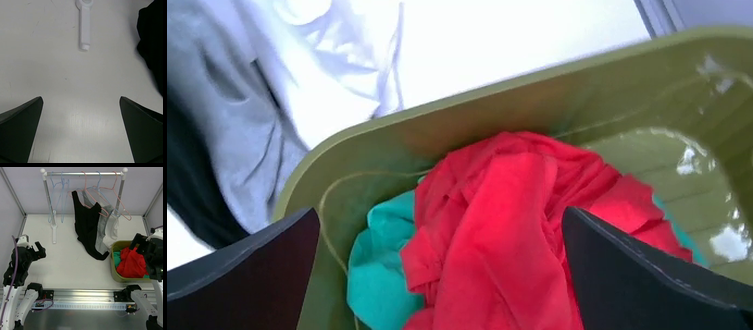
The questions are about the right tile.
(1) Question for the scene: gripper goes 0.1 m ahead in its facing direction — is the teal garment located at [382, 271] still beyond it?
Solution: no
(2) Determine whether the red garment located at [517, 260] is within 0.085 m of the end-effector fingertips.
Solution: no
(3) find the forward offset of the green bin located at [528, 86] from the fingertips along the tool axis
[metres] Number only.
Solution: 0.149
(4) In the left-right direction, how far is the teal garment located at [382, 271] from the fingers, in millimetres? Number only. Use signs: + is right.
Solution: -47
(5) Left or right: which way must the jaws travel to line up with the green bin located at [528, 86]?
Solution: right
